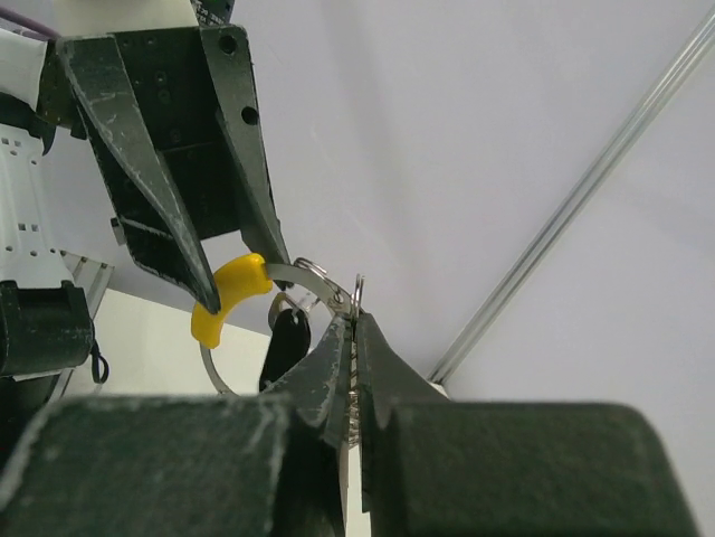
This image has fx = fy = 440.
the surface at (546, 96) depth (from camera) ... 752 mm
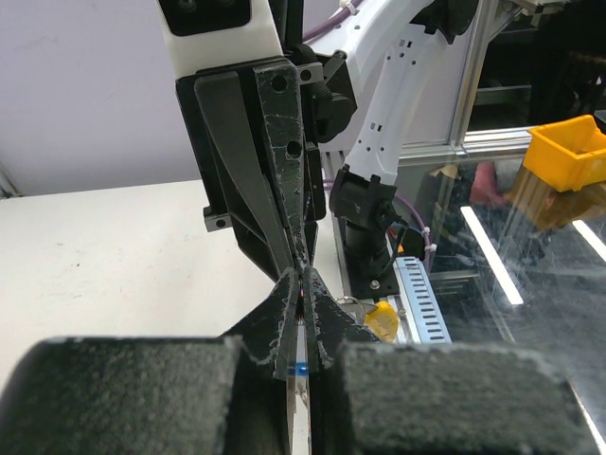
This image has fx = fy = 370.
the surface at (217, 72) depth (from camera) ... 180 mm
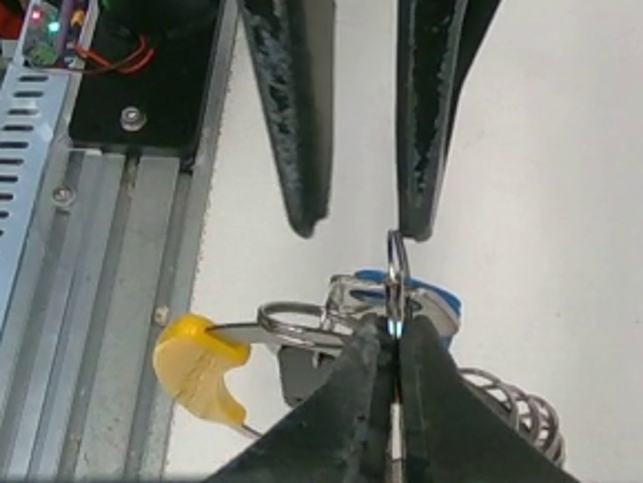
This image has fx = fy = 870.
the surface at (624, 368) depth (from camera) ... 412 mm
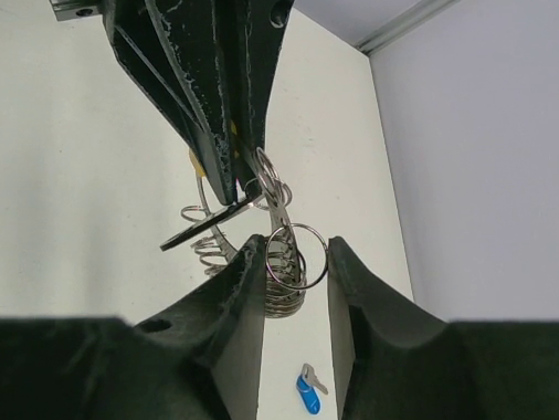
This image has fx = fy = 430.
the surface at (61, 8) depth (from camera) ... 157 mm
